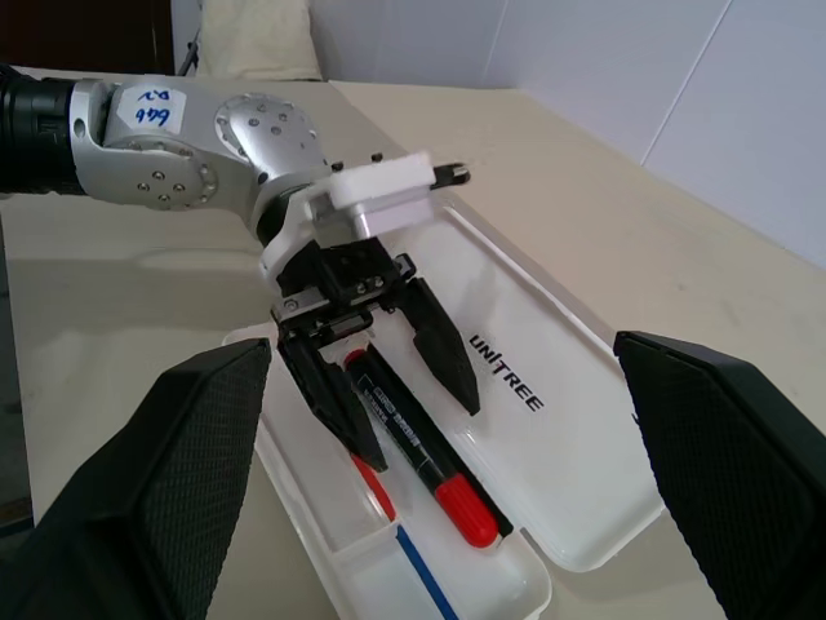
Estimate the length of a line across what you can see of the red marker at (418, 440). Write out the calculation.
True span ≈ 12.8 cm
Endpoints: (353, 351), (493, 541)
Span in the image = √((493 − 353)² + (541 − 351)²) = 236 px
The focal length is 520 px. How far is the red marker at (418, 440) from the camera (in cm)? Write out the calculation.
Distance = focal length × true span / span in the image = 520 × 12.8 / 236 = 28.2 cm
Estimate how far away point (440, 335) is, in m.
0.281
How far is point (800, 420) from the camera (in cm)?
6.5
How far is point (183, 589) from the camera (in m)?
0.065
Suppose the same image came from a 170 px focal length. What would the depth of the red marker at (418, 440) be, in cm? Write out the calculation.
Distance = focal length × true span / span in the image = 170 × 12.8 / 236 = 9.2 cm
